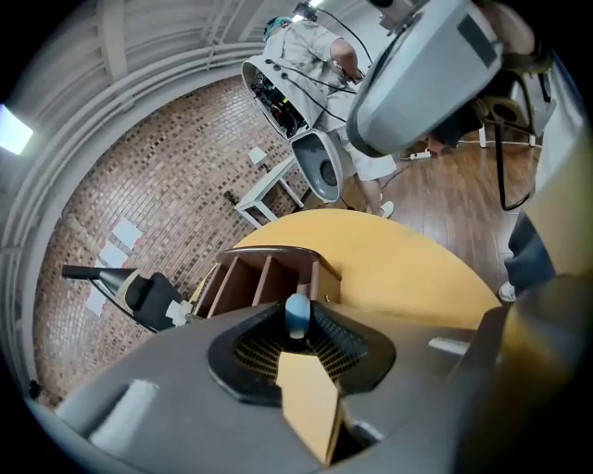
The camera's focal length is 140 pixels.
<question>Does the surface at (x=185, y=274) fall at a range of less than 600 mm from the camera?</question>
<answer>Nope</answer>
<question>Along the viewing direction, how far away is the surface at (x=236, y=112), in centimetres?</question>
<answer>153.0 cm</answer>
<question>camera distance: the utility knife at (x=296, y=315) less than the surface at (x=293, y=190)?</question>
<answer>Yep</answer>
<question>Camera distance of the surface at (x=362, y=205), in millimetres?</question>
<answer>1428 mm</answer>
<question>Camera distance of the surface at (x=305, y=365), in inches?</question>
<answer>5.3 in</answer>
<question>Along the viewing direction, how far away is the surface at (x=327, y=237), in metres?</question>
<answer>0.263 m</answer>
